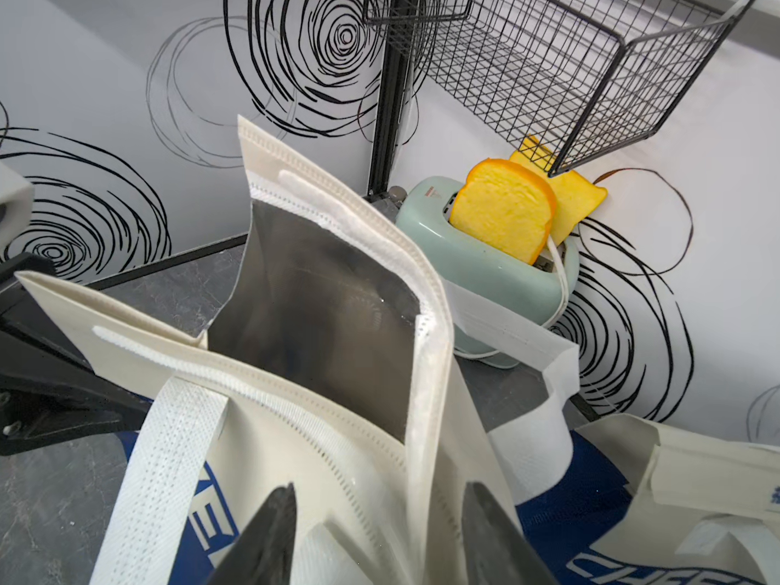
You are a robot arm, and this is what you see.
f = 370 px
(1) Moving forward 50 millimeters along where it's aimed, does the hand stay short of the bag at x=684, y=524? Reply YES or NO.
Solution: YES
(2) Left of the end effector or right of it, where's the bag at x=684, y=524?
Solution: right
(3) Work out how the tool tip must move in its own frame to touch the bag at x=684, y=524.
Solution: right by 168 millimeters, then down by 111 millimeters, then forward by 67 millimeters
